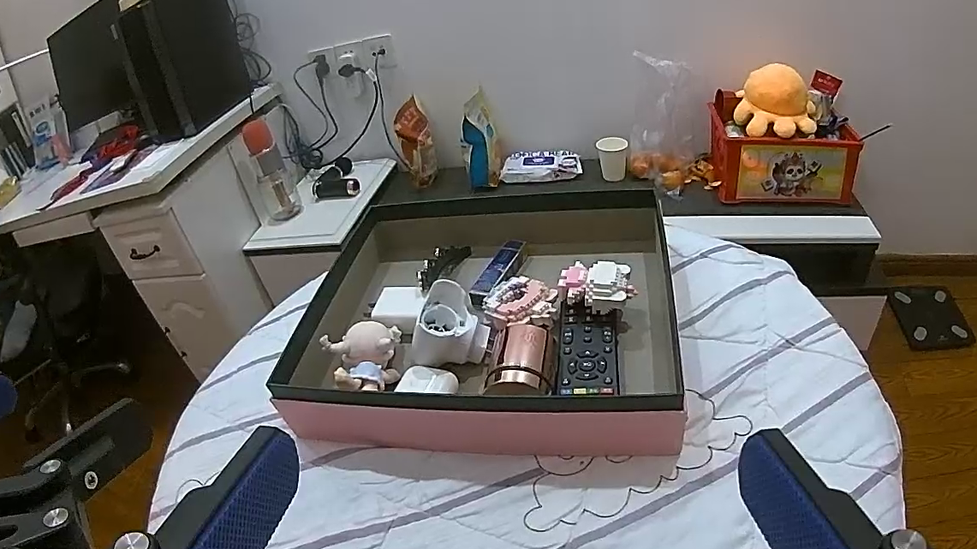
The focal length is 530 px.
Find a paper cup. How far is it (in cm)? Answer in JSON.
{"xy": [612, 151], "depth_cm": 116.6}
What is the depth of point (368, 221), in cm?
50.7
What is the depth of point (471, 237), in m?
0.509
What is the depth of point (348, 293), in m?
0.461
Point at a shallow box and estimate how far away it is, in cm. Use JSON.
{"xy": [560, 224], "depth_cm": 48.9}
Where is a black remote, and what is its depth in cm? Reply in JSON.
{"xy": [589, 340], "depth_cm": 38.0}
